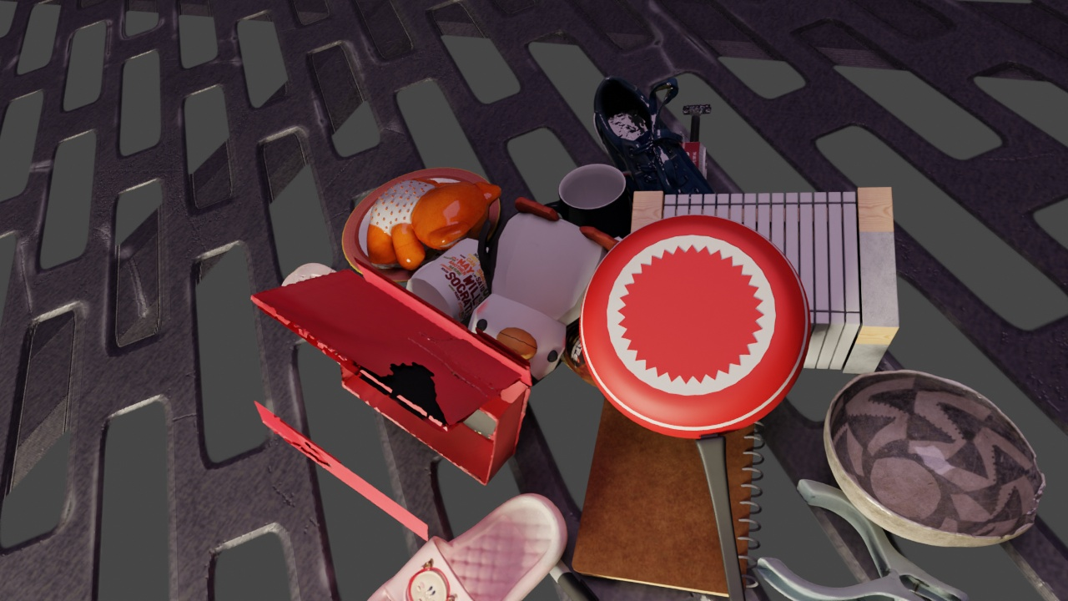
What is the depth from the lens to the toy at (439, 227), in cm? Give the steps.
Edge pixels: (370, 217), (487, 217)
Physical size across the view ≈ 15.5 cm
Size in pixels = 487 - 370 = 117 px
Focal length ≈ 770 px
Distance from the camera = focal length × physical size / size in pixels = 770 × 15.5 / 117 = 102.0 cm
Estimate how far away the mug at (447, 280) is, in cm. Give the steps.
Edge pixels: (476, 239), (427, 303)
Physical size across the view ≈ 9.6 cm
Size in pixels = √((476 - 427)² + (303 - 239)²) = 81 px
Distance from the camera = focal length × physical size / size in pixels = 770 × 9.6 / 81 = 91.3 cm
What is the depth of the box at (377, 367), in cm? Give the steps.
Edge pixels: (262, 291), (508, 459)
Physical size across the view ≈ 27.9 cm
Size in pixels = √((508 - 262)² + (459 - 291)²) = 298 px
Distance from the camera = focal length × physical size / size in pixels = 770 × 27.9 / 298 = 72.1 cm
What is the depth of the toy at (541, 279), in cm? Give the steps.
Edge pixels: (604, 233), (535, 382)
Physical size across the view ≈ 17.5 cm
Size in pixels = √((604 - 535)² + (382 - 233)²) = 164 px
Distance from the camera = focal length × physical size / size in pixels = 770 × 17.5 / 164 = 82.2 cm
